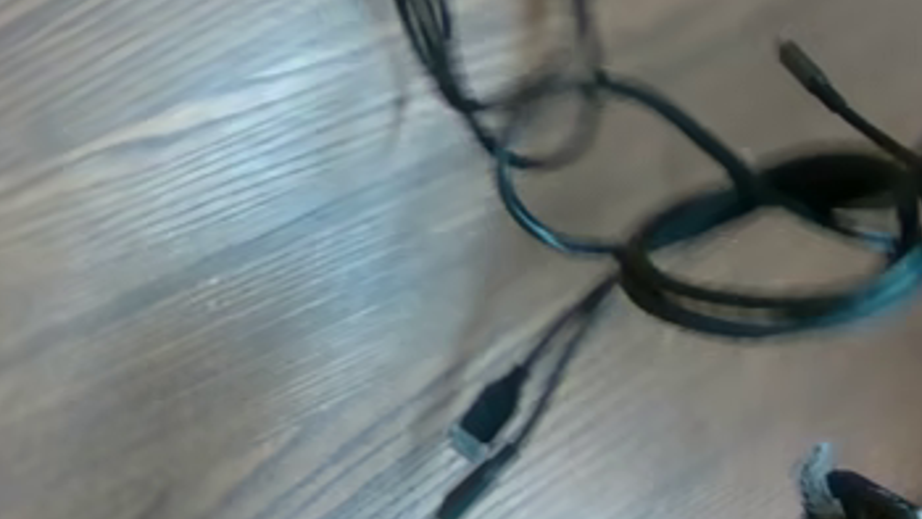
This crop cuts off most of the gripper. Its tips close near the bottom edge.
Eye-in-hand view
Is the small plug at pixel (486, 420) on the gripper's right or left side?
right
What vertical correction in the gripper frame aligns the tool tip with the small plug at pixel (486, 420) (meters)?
down: 0.212m
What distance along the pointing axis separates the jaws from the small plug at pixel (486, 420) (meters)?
0.263m
